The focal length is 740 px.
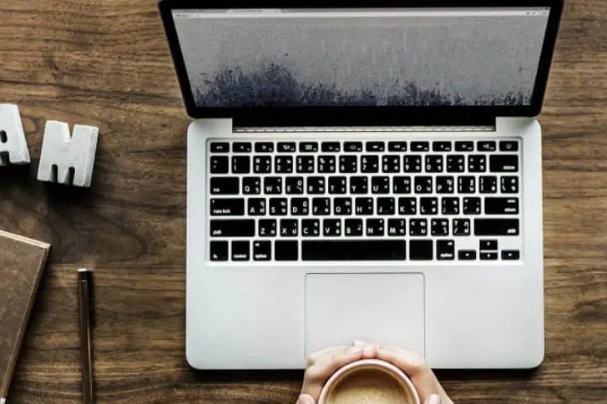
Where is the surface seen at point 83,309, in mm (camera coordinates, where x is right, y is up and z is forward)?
(-265, -130, 920)

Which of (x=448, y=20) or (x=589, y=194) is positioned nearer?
(x=448, y=20)

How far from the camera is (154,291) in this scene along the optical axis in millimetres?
929

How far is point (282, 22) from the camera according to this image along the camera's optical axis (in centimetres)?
76

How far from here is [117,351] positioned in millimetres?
930

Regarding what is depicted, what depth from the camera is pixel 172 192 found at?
935mm

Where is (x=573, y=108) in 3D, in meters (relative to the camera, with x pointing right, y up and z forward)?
(0.33, 0.12, 0.89)

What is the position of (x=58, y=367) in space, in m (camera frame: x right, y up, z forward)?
(-0.30, -0.20, 0.94)

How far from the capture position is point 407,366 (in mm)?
834

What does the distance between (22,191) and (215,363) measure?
1.07 feet

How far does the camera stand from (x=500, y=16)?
2.39 feet

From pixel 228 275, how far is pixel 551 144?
42cm

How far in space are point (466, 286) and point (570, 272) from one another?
0.45 ft

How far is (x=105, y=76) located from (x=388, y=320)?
0.46 m

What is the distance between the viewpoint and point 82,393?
3.06 ft

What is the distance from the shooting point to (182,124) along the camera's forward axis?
37.1 inches

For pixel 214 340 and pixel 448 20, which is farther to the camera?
pixel 214 340

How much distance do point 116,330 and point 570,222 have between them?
0.57m

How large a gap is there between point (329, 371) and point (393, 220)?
190mm

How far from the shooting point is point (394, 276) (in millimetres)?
871
